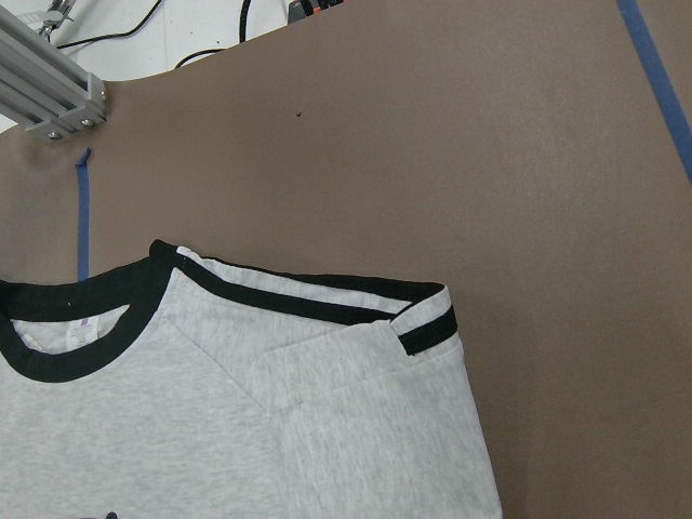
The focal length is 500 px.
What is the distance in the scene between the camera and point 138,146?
38.8 cm

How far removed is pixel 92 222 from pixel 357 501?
0.917 feet

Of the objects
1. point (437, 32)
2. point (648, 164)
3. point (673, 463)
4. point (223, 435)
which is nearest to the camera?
point (673, 463)

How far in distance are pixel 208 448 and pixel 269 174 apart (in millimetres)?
182

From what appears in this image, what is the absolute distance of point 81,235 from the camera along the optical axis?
0.383 meters

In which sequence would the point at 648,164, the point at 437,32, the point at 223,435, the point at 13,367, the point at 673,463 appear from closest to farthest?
the point at 673,463 < the point at 648,164 < the point at 223,435 < the point at 437,32 < the point at 13,367

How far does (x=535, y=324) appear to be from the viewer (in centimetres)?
27.0

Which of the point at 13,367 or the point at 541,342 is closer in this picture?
the point at 541,342

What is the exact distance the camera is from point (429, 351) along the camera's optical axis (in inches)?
10.07

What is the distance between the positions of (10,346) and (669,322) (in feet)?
1.413

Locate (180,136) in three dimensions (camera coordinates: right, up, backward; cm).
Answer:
(-12.7, 9.2, -37.9)

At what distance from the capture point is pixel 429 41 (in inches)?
13.24

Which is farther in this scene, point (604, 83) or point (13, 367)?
point (13, 367)

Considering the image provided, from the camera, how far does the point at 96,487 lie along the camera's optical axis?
0.321 m

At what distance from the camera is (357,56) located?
1.150 feet

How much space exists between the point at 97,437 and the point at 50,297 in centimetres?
11.3

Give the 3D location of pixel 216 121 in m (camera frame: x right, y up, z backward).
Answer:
(-0.097, 0.102, -0.373)

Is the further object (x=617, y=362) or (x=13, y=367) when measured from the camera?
(x=13, y=367)

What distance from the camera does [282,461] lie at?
0.949ft

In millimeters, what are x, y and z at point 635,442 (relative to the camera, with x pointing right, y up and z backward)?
(140, -90, -242)

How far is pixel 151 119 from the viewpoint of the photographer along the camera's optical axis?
0.392 meters

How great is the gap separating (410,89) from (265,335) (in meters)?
0.187

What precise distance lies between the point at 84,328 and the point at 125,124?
16.2cm
